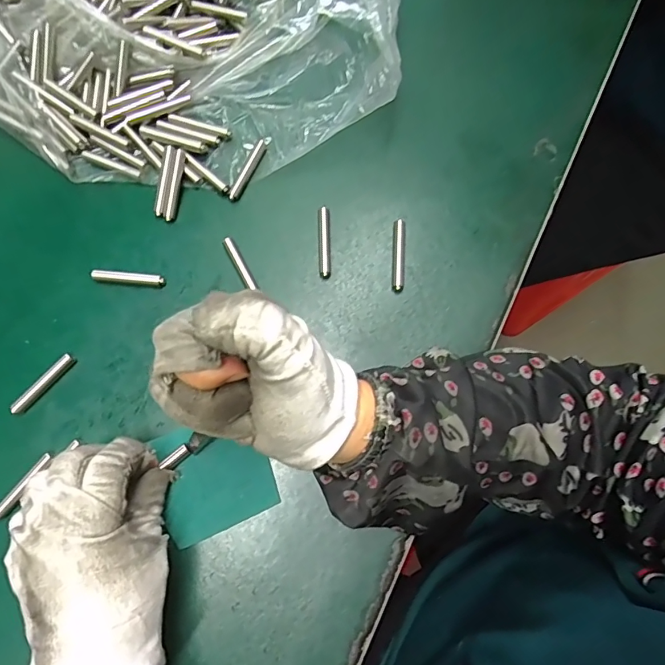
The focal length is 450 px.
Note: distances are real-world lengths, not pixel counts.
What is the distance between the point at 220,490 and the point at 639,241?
539mm

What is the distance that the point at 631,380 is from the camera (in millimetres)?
236

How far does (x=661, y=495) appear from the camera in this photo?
0.659 ft

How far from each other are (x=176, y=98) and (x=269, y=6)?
9.8 centimetres

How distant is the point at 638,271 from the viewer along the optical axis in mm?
1053

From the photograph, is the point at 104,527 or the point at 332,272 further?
the point at 332,272

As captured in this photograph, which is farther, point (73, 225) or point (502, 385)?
point (73, 225)

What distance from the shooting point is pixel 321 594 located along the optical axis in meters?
0.266

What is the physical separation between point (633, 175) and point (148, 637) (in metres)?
0.591

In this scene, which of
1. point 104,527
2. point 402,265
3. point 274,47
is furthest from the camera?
point 274,47

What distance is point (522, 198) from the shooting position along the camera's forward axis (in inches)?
12.43

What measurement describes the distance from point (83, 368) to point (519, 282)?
0.965 ft

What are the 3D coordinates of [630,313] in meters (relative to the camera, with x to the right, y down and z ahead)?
(0.744, -0.047, 1.134)

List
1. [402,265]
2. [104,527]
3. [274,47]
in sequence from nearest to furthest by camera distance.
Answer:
[104,527] < [402,265] < [274,47]

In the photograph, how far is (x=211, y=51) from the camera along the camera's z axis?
0.334 meters

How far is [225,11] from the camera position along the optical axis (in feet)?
1.137

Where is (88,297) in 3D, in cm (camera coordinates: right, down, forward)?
(-16.8, -2.4, 31.2)

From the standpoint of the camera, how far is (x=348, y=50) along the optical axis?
0.340m

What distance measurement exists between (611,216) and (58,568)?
57.5 centimetres

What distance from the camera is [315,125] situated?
0.328m

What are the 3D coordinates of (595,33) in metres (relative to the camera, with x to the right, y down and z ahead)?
(0.200, -0.227, 0.346)

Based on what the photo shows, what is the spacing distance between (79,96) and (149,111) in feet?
0.182

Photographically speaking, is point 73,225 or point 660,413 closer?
point 660,413
